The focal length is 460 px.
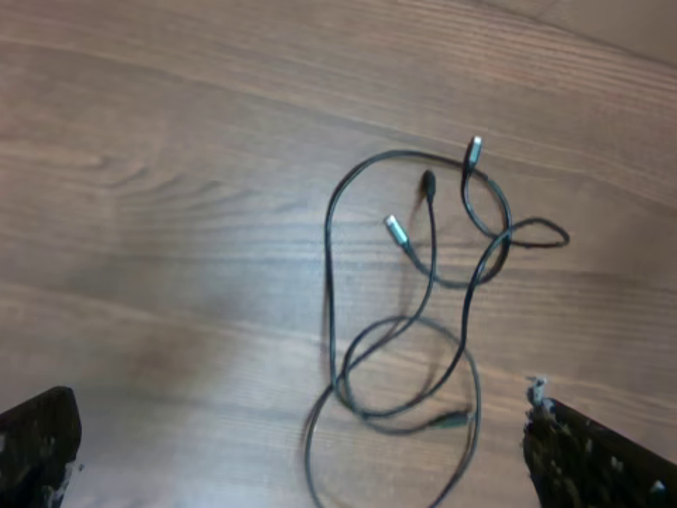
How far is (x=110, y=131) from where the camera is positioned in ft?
1.29

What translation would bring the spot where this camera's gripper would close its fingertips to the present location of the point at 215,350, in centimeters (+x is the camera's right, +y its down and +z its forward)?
(-10.4, 5.3, 31.0)

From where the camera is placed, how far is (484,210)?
48.6 centimetres

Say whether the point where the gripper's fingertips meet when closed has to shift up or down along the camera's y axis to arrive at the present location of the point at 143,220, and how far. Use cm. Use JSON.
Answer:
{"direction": "up", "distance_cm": 6.3}

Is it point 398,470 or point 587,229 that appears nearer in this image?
point 398,470

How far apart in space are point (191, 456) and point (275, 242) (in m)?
0.20

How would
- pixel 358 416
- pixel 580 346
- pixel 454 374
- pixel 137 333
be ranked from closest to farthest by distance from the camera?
pixel 137 333
pixel 358 416
pixel 454 374
pixel 580 346

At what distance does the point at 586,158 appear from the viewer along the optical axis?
52.3 centimetres

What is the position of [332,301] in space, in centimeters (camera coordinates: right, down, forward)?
(-0.7, 4.5, 43.6)

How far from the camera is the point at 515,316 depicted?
1.600 feet

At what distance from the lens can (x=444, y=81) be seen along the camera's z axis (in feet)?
1.58

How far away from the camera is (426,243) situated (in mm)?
466

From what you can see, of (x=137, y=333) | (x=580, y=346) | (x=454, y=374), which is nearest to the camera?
(x=137, y=333)

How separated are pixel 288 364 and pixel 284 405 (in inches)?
1.48

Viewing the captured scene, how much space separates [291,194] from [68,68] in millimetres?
225

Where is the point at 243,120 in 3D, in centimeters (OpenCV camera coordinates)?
(-9.0, -12.5, 42.5)

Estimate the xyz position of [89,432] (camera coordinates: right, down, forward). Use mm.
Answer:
(-211, 152, 373)

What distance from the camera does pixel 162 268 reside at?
1.303ft

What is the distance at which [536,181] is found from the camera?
19.85 inches

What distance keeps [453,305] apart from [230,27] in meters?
0.35

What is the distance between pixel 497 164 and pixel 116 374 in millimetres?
424

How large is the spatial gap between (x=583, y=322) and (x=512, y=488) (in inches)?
7.47

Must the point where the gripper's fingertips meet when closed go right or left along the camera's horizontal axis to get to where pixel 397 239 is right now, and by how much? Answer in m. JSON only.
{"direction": "right", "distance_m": 0.064}

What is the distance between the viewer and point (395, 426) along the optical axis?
1.464 ft

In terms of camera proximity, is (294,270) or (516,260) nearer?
(294,270)

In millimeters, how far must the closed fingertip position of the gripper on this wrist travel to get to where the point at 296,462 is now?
362

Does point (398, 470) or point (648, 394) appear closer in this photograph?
point (398, 470)
